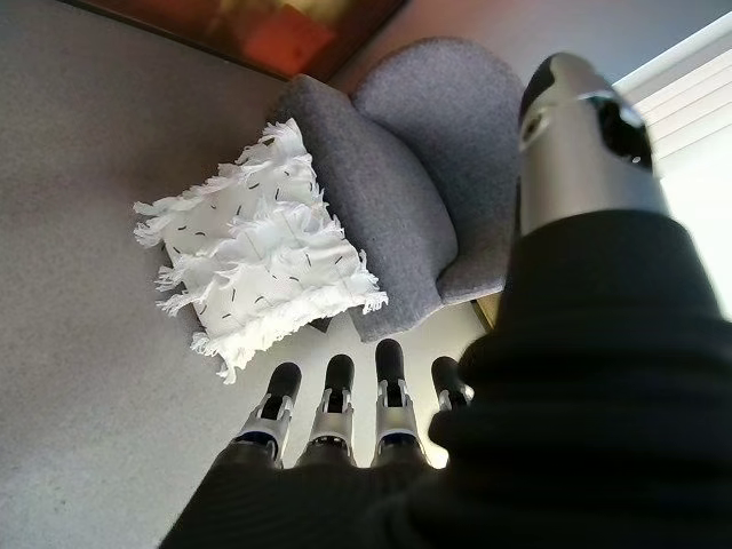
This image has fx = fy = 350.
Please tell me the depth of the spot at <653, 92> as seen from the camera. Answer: 1.567m
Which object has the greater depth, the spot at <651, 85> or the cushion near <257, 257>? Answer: the spot at <651, 85>
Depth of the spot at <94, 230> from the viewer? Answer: 0.690m
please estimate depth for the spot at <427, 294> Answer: 0.826m
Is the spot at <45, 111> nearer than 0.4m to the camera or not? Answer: no
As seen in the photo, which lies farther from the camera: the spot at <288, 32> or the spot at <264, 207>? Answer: the spot at <288, 32>
